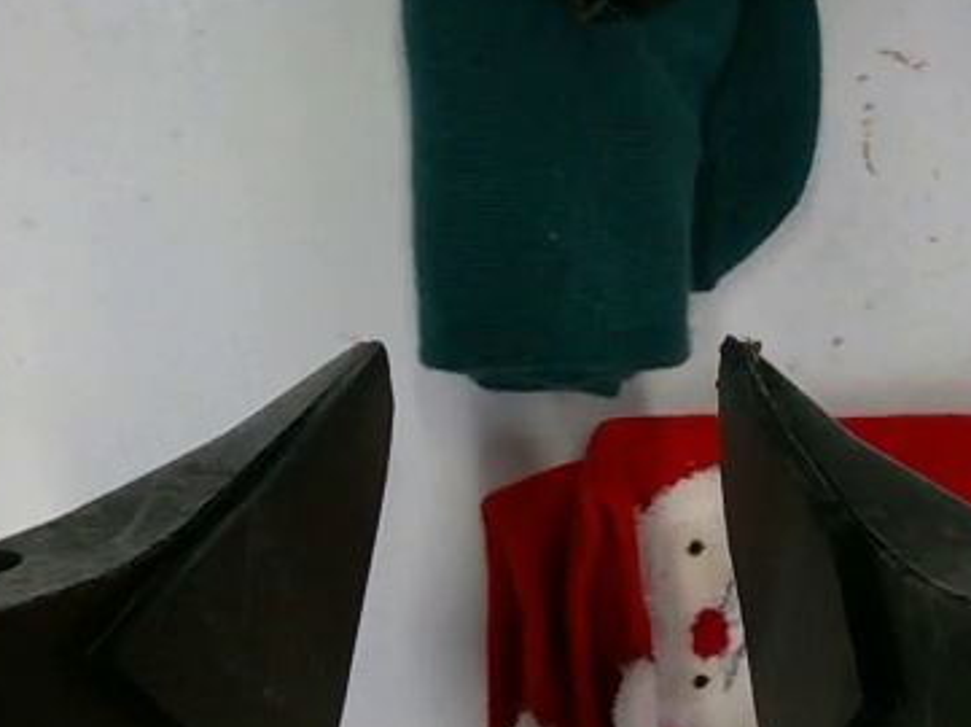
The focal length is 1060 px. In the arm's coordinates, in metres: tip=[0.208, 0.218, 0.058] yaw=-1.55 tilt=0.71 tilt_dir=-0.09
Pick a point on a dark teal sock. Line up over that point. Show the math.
Dark teal sock: at (603, 165)
Spot straight below the gripper: (545, 349)
Gap right in the picture ≈ 0.010 m
Gap up in the picture ≈ 0.028 m
Picture right, in the arm's axes = (cos(yaw), sin(yaw)) = (cos(-1.55), sin(-1.55)) = (0.021, -1.000)
Picture up, in the arm's axes = (-sin(yaw), cos(yaw)) = (1.000, 0.021)
Move = gap right × picture right + gap up × picture up = 0.010 × (0.021, -1.000) + 0.028 × (1.000, 0.021) = (0.028, -0.009) m
Target = tip + move = (0.208, 0.218) + (0.028, -0.009) = (0.236, 0.209) m
Length of the move = √(0.028² + (-0.009)²) = 0.029 m
Lined up before moving (within 0.02 m)? 0.029 ≥ 0.02, so no
